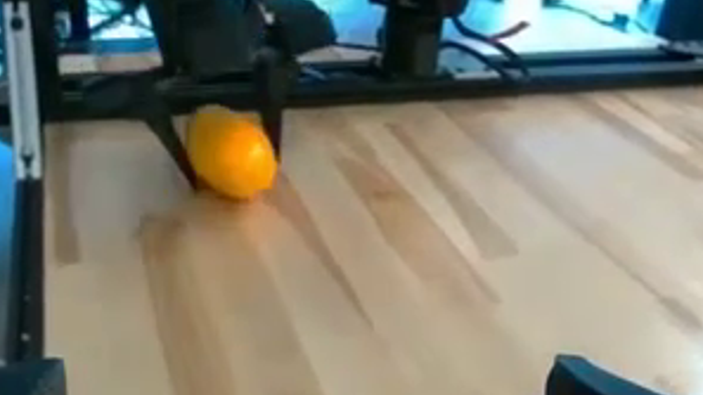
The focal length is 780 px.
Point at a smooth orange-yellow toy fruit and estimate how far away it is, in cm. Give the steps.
Position in the image: (235, 159)
Endpoints: (231, 112), (231, 197)
Apparent size = 197 - 112 = 85 px
True size ≈ 6.5 cm
Depth = focal length * true size / apparent size = 780 * 6.5 / 85 = 59.6 cm
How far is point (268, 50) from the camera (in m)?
0.564
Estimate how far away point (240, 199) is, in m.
0.585
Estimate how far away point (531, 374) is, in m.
0.425
